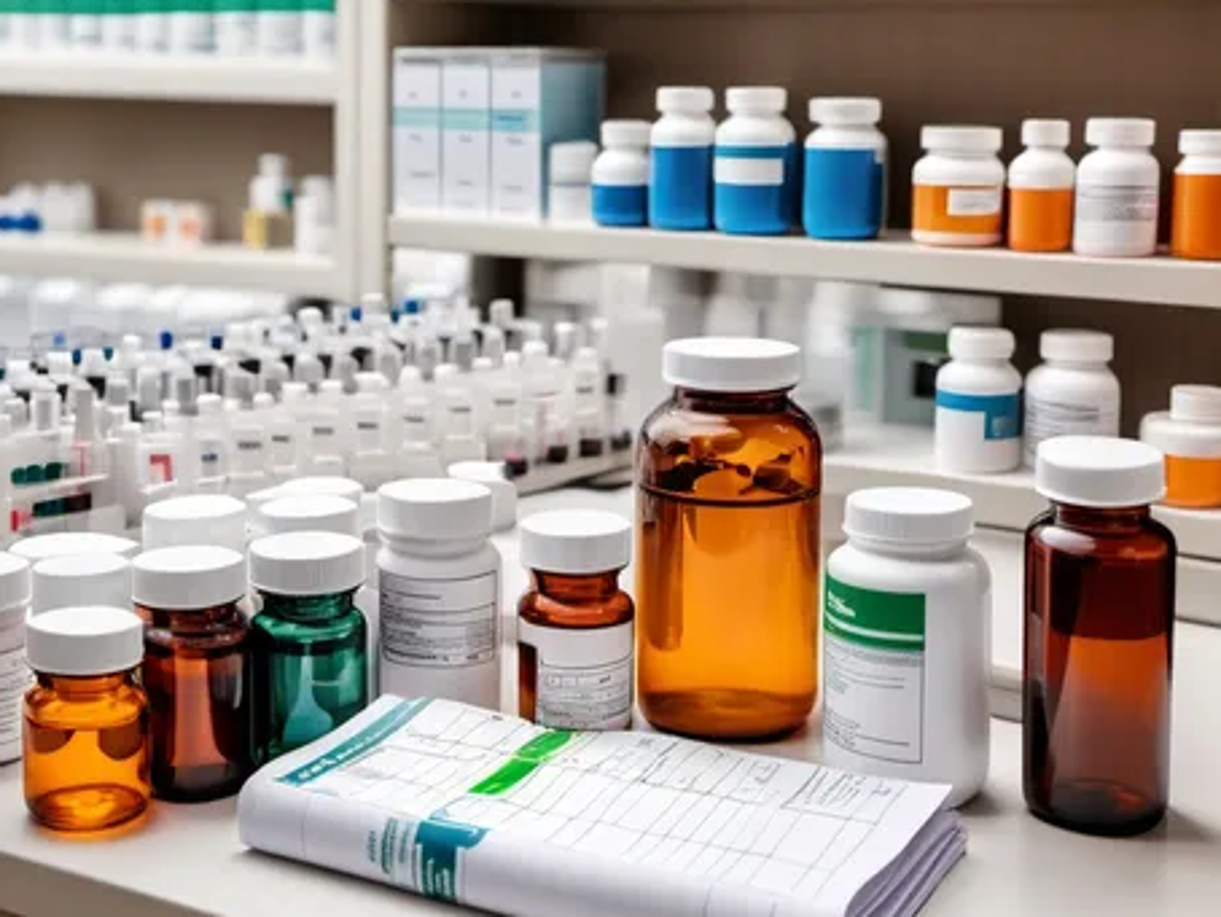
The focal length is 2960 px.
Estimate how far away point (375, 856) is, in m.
0.976
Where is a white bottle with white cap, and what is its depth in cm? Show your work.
Pixel: (907, 641)
Opposite edges: (902, 488), (913, 778)
Span in pixels = √((913 − 902)² + (778 − 488)²) = 290 px
True span ≈ 10.0 cm
Depth = focal length × true span / span in pixels = 2960 × 10.0 / 290 = 102.1 cm
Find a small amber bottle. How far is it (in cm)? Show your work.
Pixel: (1098, 638)
Opposite edges: (1098, 436), (1098, 834)
Span in pixels = 834 − 436 = 398 px
True span ≈ 13.5 cm
Depth = focal length × true span / span in pixels = 2960 × 13.5 / 398 = 100.4 cm
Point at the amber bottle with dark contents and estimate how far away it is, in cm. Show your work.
Pixel: (730, 544)
Opposite edges: (727, 738), (730, 340)
Span in pixels = √((730 − 727)² + (738 − 340)²) = 398 px
True span ≈ 14.6 cm
Depth = focal length × true span / span in pixels = 2960 × 14.6 / 398 = 108.6 cm
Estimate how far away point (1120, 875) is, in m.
0.993
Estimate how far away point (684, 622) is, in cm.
109.3
